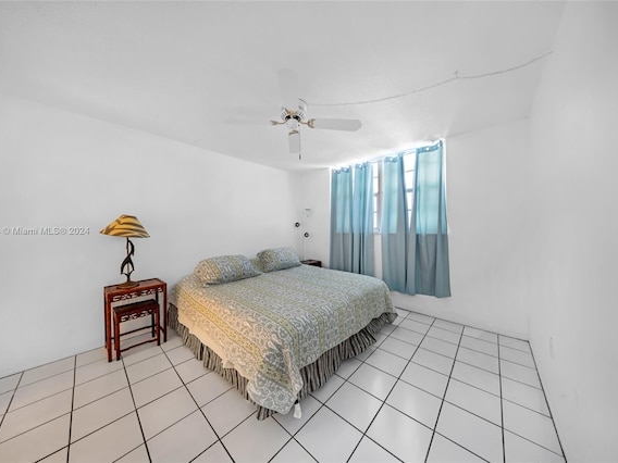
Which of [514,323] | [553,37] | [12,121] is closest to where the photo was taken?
[553,37]

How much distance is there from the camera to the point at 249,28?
123 centimetres

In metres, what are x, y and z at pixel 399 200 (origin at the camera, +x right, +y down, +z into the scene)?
(1.27, -0.44, 3.17)

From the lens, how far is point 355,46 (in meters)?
1.37

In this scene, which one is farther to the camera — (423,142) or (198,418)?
(423,142)

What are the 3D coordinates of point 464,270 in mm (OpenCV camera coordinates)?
(1917, 482, 2824)

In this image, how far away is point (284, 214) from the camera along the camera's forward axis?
14.0 ft

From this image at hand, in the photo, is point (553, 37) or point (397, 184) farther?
point (397, 184)

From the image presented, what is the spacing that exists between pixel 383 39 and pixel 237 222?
289cm

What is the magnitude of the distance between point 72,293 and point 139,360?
3.12 feet

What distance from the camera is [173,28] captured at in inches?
47.7

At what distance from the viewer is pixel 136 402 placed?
153cm

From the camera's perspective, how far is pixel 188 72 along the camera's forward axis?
154cm

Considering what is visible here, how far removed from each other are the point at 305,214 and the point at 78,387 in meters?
3.71

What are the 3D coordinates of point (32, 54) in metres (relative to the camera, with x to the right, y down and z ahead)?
(-1.84, -1.17, 1.34)

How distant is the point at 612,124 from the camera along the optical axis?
898 millimetres

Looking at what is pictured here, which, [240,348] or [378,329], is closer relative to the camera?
[240,348]

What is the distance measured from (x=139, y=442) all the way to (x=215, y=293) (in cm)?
113

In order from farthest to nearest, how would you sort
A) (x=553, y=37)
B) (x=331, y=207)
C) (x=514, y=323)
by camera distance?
(x=331, y=207), (x=514, y=323), (x=553, y=37)

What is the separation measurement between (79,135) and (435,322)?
459 cm

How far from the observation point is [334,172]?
399 cm

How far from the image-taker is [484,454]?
1.28m

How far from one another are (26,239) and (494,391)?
415cm
